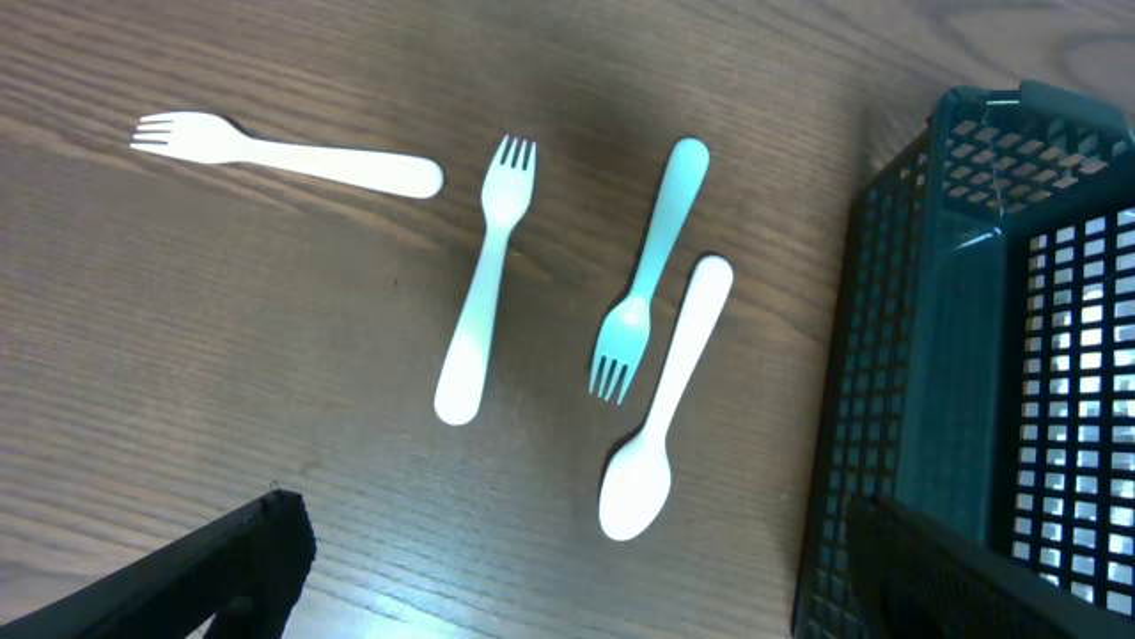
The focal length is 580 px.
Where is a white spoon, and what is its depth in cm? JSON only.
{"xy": [635, 480], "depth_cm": 29.3}
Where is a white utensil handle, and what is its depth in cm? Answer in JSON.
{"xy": [712, 283], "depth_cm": 31.9}
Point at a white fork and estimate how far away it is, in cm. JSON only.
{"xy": [190, 135], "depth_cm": 29.8}
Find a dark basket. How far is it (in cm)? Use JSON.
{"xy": [979, 414], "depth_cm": 32.6}
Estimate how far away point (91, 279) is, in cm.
28.2
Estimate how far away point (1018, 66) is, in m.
0.384
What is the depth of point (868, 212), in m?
0.322
